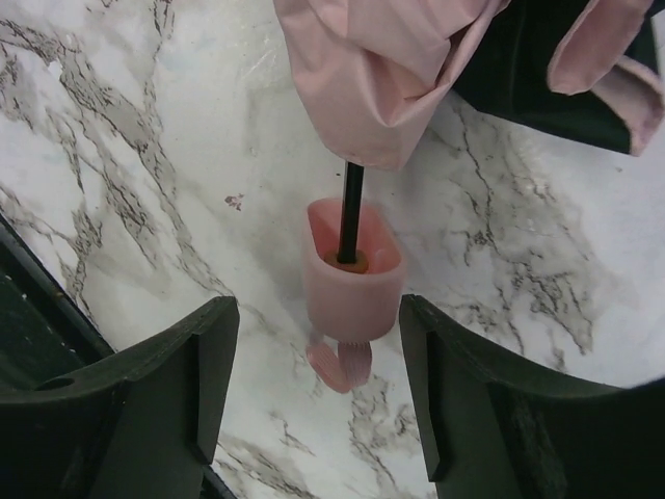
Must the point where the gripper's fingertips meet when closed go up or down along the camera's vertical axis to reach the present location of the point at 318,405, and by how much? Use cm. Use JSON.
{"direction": "down", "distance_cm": 5.7}

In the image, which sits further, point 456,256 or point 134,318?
point 134,318

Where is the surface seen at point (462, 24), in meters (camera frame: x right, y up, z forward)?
(0.025, 0.044, 0.079)

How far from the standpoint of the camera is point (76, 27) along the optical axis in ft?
0.48

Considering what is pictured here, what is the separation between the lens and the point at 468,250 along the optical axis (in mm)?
155

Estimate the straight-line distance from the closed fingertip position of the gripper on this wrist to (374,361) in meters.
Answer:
0.05

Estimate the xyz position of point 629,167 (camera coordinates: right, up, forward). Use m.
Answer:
(0.098, 0.028, 0.134)

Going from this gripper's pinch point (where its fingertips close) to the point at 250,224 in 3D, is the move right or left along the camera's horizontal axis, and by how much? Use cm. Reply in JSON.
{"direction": "left", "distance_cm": 2.8}

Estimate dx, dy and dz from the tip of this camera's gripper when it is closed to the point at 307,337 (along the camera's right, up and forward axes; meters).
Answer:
(-0.007, -0.019, 0.036)

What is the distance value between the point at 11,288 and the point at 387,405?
0.20 metres

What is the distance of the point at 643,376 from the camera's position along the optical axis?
164mm

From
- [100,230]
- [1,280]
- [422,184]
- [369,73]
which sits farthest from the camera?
[1,280]

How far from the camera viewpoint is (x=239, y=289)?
0.18 meters

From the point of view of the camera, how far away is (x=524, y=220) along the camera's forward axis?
14.7 centimetres

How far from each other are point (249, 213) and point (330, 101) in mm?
82

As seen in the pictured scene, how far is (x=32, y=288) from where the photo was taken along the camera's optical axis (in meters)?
0.20

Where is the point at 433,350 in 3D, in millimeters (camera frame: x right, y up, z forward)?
(25, -25, 104)

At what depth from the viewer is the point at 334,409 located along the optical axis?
201 mm

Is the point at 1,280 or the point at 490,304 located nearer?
the point at 490,304

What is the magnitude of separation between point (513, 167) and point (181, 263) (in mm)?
140

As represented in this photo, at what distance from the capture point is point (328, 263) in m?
0.13

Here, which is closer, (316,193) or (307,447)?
(316,193)

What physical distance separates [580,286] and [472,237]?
0.04 meters

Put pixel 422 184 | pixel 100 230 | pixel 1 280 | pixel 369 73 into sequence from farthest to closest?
pixel 1 280 → pixel 100 230 → pixel 422 184 → pixel 369 73

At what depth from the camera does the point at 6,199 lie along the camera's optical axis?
0.601 ft

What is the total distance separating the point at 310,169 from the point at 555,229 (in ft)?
0.30

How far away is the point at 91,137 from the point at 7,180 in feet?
0.17
